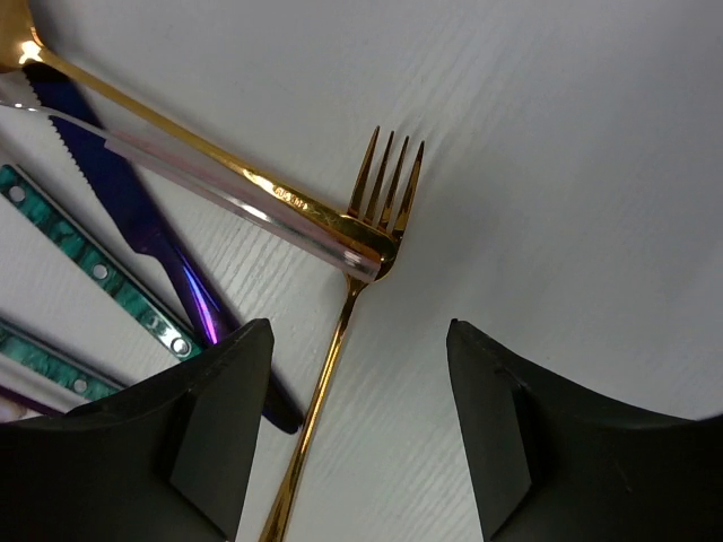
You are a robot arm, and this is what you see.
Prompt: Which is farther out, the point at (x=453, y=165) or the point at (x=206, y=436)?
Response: The point at (x=453, y=165) is further away.

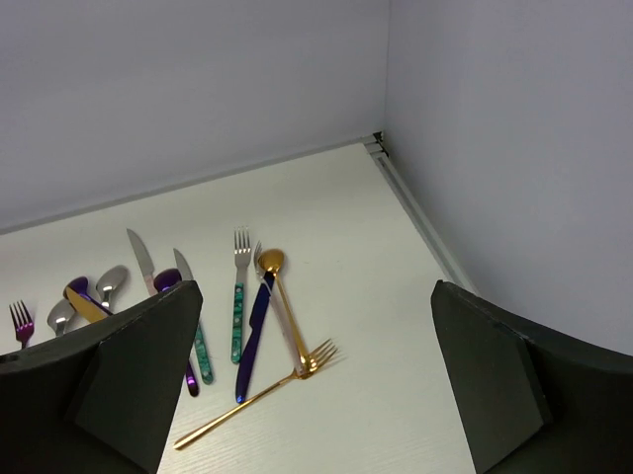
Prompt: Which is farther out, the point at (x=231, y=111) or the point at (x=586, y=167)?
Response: The point at (x=231, y=111) is further away.

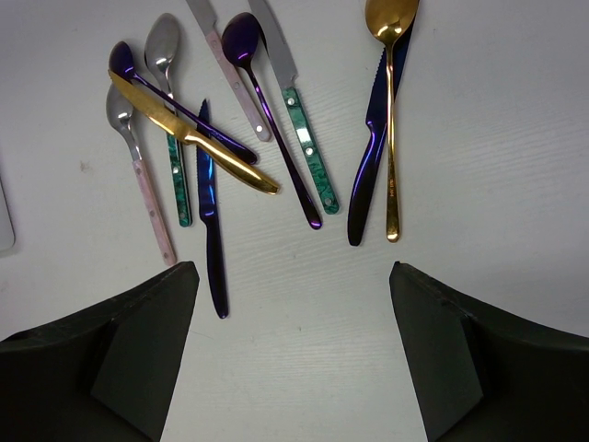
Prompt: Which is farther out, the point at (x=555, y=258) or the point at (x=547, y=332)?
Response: The point at (x=555, y=258) is further away.

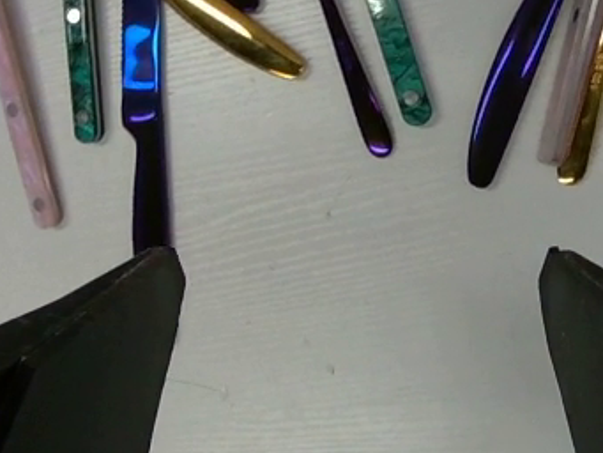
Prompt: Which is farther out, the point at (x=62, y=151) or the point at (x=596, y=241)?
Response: The point at (x=62, y=151) is further away.

